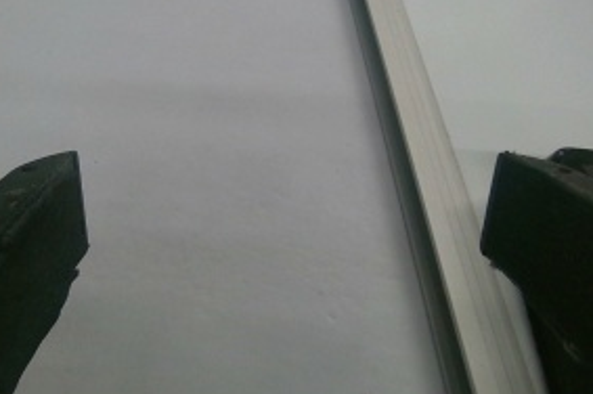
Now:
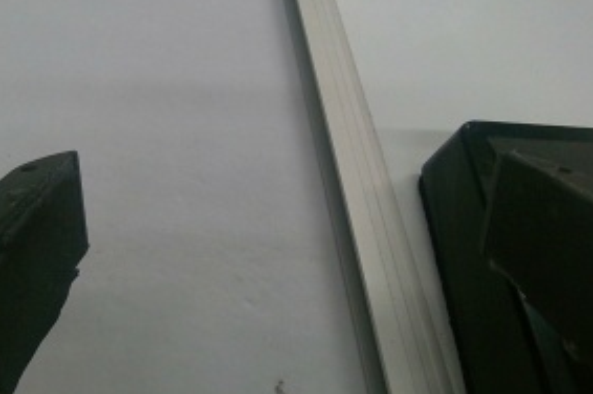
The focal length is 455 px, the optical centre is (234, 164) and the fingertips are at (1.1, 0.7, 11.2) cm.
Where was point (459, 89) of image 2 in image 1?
[544, 113]
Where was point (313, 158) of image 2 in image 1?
[390, 175]
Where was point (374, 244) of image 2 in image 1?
[458, 265]
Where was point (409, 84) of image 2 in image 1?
[487, 105]
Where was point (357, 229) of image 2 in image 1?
[440, 249]
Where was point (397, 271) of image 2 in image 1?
[482, 294]
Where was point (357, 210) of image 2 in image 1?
[440, 230]
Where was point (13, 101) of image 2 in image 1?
[96, 108]
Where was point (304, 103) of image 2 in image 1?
[378, 121]
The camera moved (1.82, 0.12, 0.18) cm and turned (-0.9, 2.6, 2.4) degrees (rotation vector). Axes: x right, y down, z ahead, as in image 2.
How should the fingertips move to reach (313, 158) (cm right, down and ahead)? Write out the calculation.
Match in image 1: (390, 175)
Lens distortion: small
With the camera's turn undone = (390, 175) rotated by (0.9, -2.6, -2.4) degrees = (367, 162)
Parallax in x = 367 - 313 = 54 px
Pixels from centre = 367 - 234 = 133 px
Depth = (focal length × move right - pixels from centre × move ahead) / parallax = (455 × 1.82 - 133 × 0.18) / 54 = (828.1 - 23.94) / 54 = 804.16 / 54 = 14.9 cm
Right of the camera = (x - centre x) × depth / focal length = (313 - 234) × 14.9 / 455 = 2.6 cm
Down from the camera = (y - centre y) × depth / focal length = (158 - 164) × 14.9 / 455 = -0.2 cm
Offset = (right, down, depth) - fingertips = (2.6, -0.2, 14.9) - (1.1, 0.7, 11.2) = (1.5, -0.9, 3.7) cm
Between the fingers? no
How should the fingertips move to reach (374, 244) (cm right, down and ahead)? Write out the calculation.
Match in image 1: (458, 265)
Lens distortion: small
With the camera's turn undone = (458, 265) rotated by (0.9, -2.6, -2.4) degrees = (436, 247)
Parallax in x = 436 - 374 = 62 px
Pixels from centre = 436 - 234 = 202 px
Depth = (focal length × move right - pixels from centre × move ahead) / parallax = (455 × 1.82 - 202 × 0.18) / 62 = (828.1 - 36.36) / 62 = 791.74 / 62 = 12.8 cm
Right of the camera = (x - centre x) × depth / focal length = (374 - 234) × 12.8 / 455 = 3.9 cm
Down from the camera = (y - centre y) × depth / focal length = (244 - 164) × 12.8 / 455 = 2.3 cm
Offset = (right, down, depth) - fingertips = (3.9, 2.3, 12.8) - (1.1, 0.7, 11.2) = (2.8, 1.6, 1.6) cm
Between the fingers? no
